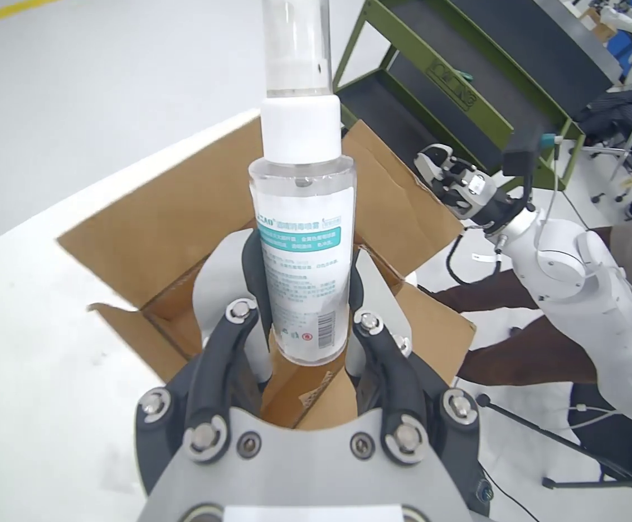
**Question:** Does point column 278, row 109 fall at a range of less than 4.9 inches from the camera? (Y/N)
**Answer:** Y

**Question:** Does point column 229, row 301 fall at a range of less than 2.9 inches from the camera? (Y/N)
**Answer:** N

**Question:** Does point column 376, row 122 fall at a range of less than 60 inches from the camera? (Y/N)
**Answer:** Y

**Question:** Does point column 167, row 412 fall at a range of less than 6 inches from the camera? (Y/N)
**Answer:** Y

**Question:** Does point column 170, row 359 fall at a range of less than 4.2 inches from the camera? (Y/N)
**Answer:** N

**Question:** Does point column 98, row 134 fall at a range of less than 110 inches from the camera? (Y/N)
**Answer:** Y

